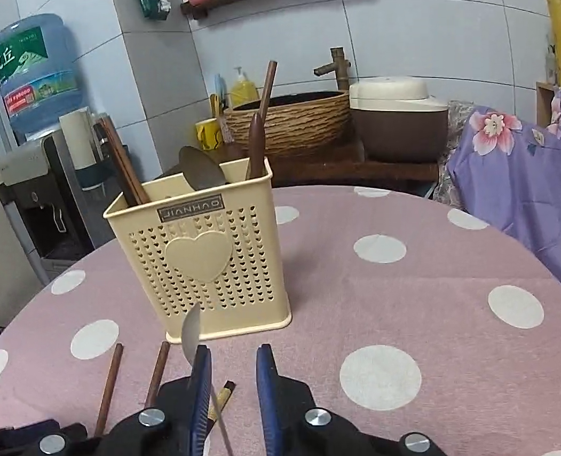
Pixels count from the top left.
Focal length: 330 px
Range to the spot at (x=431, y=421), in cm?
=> 19.9 centimeters.
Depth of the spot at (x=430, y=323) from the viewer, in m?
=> 0.290 meters.
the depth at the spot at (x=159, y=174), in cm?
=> 100.6 centimeters.
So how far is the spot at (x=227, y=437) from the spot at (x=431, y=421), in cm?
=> 16.0 centimeters.
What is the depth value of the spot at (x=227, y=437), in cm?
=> 21.3 centimeters.
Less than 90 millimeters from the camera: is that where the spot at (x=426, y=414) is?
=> No.
